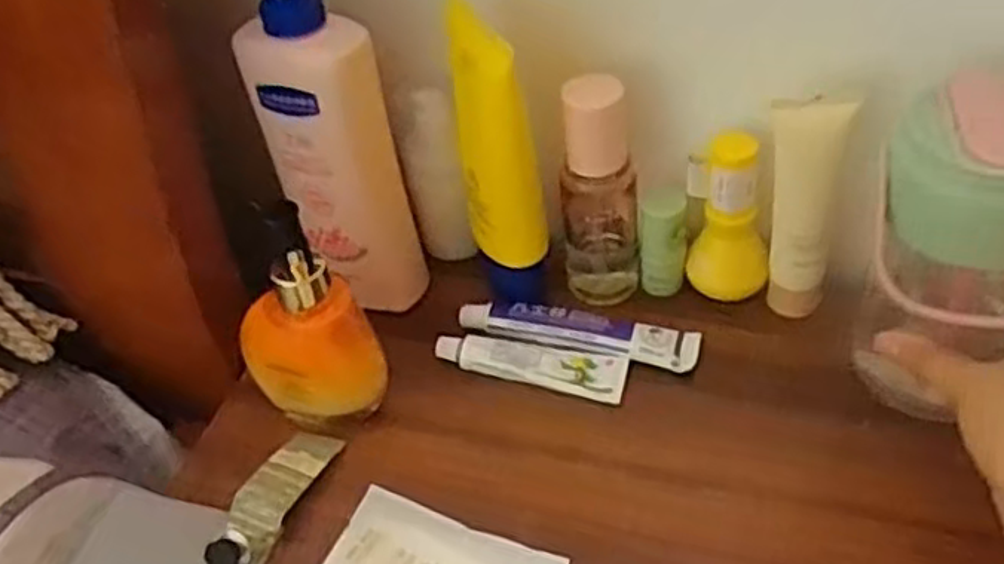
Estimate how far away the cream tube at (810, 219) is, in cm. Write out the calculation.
Edges: (817, 97), (810, 314)
Actual span ≈ 11.4 cm
Span in the image = √((817 - 810)² + (314 - 97)²) = 217 px
Focal length ≈ 950 px
Distance from the camera = focal length · actual span / span in the image = 950 · 11.4 / 217 = 49.9 cm
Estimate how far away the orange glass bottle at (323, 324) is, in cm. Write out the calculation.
Edges: (262, 210), (381, 404)
Actual span ≈ 11.4 cm
Span in the image = √((381 - 262)² + (404 - 210)²) = 228 px
Distance from the camera = focal length · actual span / span in the image = 950 · 11.4 / 228 = 47.5 cm
